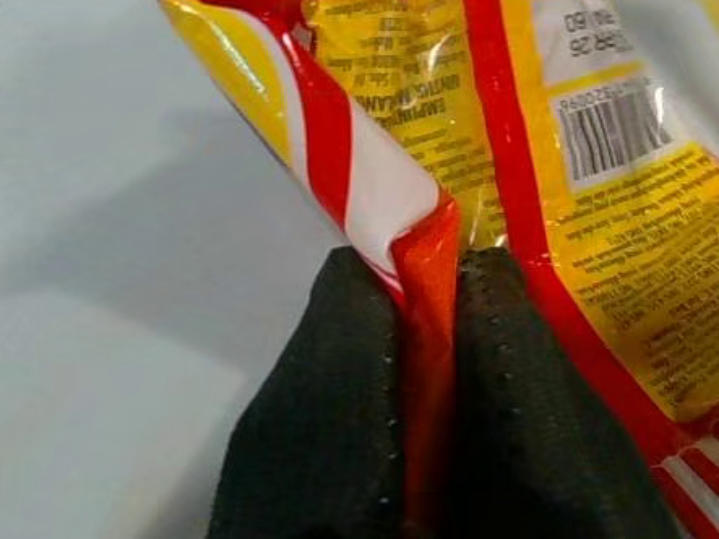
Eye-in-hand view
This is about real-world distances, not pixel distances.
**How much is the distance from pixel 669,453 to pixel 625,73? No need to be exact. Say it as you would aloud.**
seven centimetres

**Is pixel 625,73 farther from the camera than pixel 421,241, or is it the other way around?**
pixel 625,73

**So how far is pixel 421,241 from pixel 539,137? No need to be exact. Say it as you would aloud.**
five centimetres

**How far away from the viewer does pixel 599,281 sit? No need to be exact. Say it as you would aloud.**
eleven centimetres

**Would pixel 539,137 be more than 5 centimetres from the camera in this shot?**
yep

